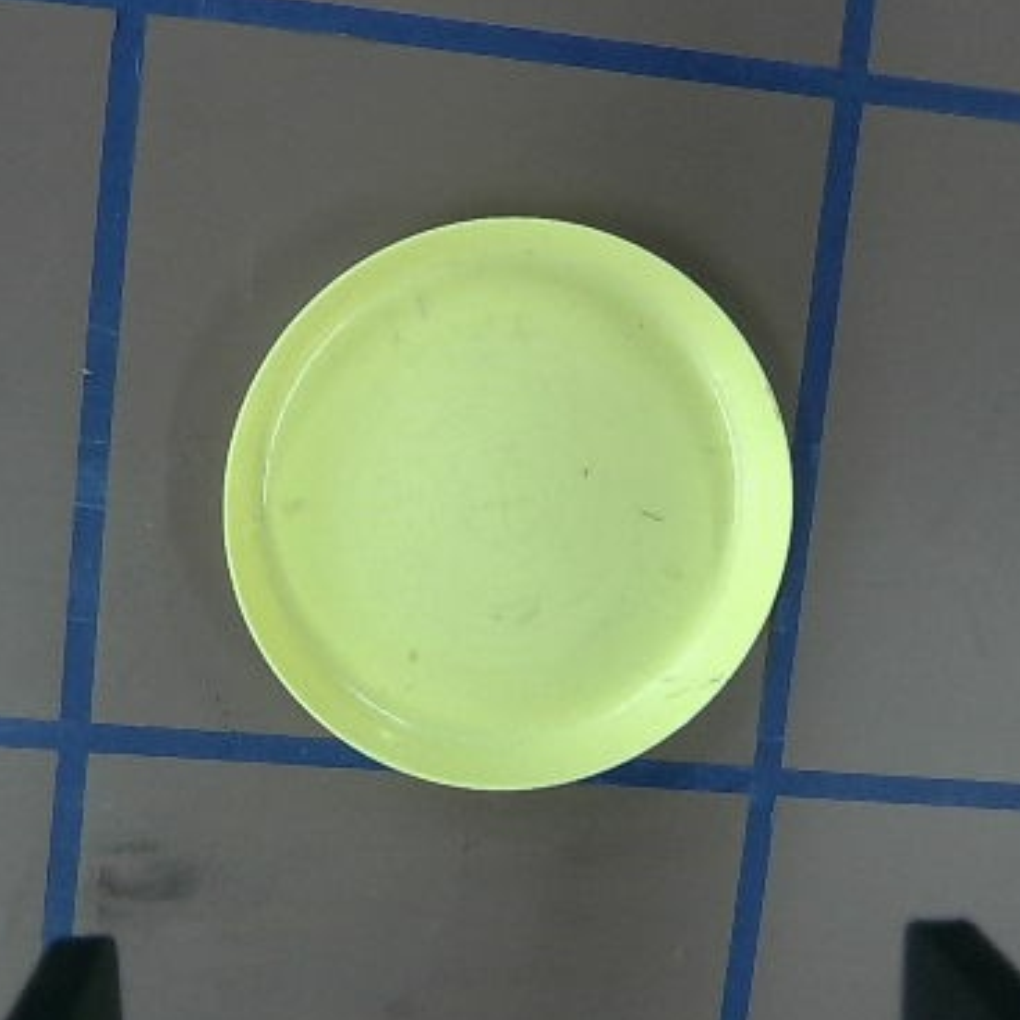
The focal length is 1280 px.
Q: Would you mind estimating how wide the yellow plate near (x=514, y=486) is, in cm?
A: About 18.5 centimetres across.
